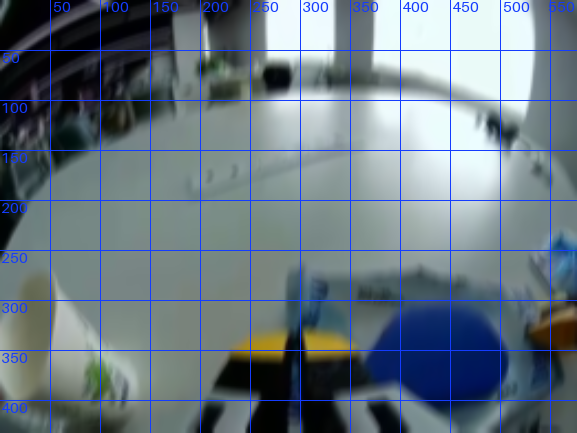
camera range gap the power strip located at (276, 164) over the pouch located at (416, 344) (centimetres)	21
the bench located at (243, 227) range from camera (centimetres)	22
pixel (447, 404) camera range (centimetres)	8
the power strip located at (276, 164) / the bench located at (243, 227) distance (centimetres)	13
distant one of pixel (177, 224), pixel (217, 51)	pixel (217, 51)
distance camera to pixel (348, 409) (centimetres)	5
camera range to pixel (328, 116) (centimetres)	55
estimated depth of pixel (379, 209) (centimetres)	24
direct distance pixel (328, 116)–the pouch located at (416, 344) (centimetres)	55
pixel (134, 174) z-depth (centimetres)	34
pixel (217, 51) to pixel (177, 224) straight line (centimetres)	606
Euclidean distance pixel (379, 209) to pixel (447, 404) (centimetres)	20
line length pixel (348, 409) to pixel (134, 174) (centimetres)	43
